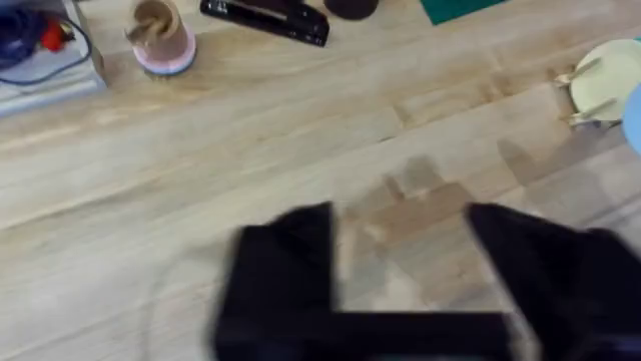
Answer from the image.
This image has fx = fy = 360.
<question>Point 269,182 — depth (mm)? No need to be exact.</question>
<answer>482 mm</answer>
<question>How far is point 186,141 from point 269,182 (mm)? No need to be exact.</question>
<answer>120 mm</answer>
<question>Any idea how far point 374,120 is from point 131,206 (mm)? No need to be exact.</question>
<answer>341 mm</answer>
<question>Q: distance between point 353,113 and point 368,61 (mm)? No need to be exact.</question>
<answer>90 mm</answer>
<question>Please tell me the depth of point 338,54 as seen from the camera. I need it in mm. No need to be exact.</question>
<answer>544 mm</answer>
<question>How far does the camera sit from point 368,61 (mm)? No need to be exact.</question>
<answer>550 mm</answer>
